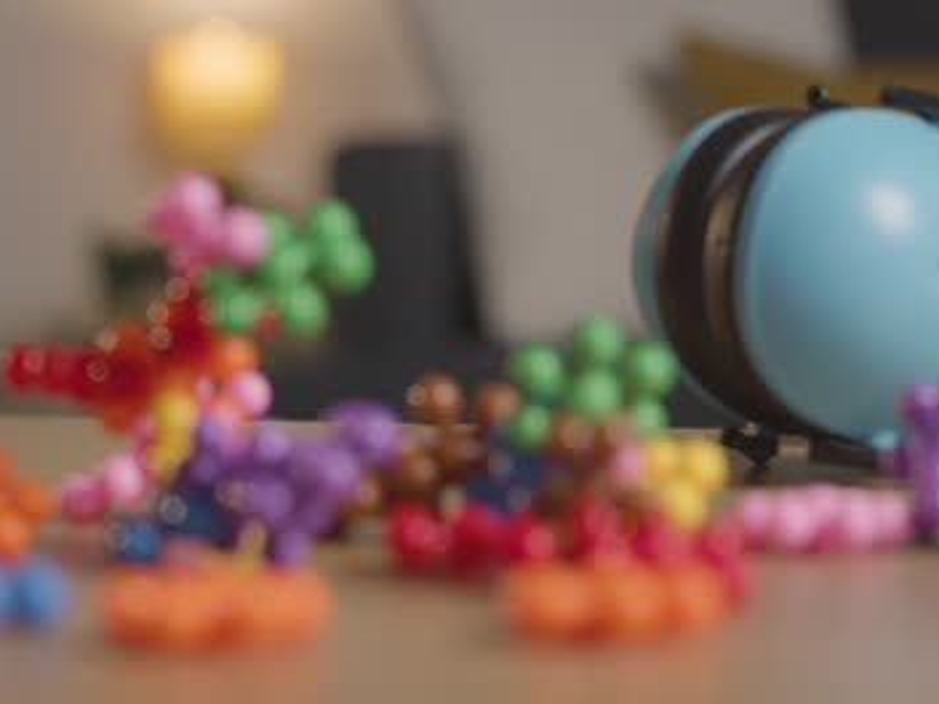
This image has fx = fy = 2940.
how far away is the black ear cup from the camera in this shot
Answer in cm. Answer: 76.6 centimeters
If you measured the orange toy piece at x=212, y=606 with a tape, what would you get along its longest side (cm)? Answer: 4.4 centimeters
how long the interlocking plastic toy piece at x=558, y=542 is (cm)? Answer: 7.5 centimeters
